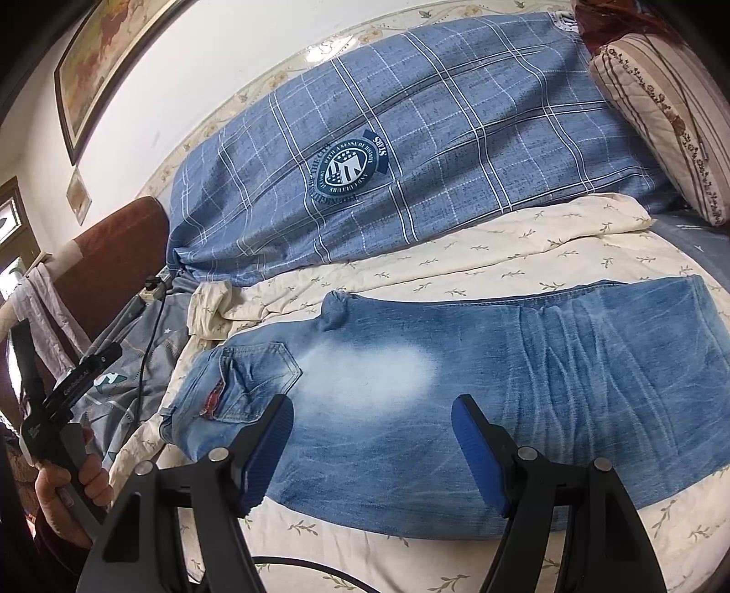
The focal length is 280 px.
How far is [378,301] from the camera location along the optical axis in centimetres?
30.1

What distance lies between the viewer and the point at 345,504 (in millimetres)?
160

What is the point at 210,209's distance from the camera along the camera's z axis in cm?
54.5

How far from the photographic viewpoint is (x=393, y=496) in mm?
157

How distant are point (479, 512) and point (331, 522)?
97 mm

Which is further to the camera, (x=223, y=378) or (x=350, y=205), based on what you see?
(x=350, y=205)

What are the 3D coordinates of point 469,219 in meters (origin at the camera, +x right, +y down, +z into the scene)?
(0.151, -0.155, 0.387)

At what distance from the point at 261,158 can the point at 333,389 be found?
19.90 inches

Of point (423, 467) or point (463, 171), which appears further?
point (463, 171)

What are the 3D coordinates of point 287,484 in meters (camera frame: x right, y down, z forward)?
(-0.061, 0.121, 0.178)

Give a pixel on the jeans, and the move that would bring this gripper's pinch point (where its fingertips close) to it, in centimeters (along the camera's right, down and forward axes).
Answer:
[456,388], offset (6.4, 1.3, 7.0)

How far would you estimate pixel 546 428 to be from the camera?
14.3 cm

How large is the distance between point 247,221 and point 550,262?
55.3 centimetres

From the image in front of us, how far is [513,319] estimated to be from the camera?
0.687 ft

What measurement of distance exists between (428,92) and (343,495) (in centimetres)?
56.6

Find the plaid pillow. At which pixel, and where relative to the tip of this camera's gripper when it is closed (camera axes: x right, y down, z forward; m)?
(411, 146), offset (0.068, -0.329, 0.269)

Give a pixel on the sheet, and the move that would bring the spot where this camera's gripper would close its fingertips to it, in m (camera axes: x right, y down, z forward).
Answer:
[456, 269], offset (0.108, -0.102, 0.207)

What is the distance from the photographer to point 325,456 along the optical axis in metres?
0.198

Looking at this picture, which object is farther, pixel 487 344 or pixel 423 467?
pixel 487 344

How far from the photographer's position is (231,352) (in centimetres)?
33.1
